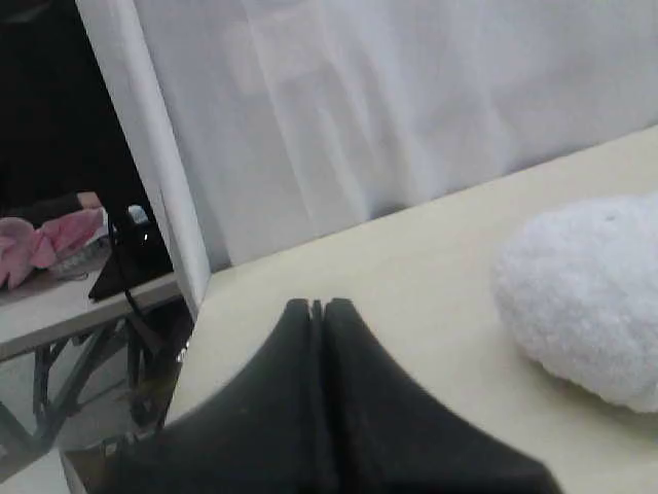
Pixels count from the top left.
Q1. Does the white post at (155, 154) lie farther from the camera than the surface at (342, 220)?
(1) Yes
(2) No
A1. (2) No

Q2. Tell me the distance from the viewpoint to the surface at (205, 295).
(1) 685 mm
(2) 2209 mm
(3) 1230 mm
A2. (1) 685 mm

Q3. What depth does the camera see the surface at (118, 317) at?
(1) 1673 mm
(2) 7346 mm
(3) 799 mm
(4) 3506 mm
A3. (3) 799 mm

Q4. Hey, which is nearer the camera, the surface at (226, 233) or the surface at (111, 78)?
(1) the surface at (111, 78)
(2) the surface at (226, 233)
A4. (1) the surface at (111, 78)

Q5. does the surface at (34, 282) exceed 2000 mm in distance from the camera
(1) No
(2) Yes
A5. (1) No

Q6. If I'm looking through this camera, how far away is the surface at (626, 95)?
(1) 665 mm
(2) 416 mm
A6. (1) 665 mm

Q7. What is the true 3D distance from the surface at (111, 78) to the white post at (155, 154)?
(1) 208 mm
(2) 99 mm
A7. (2) 99 mm

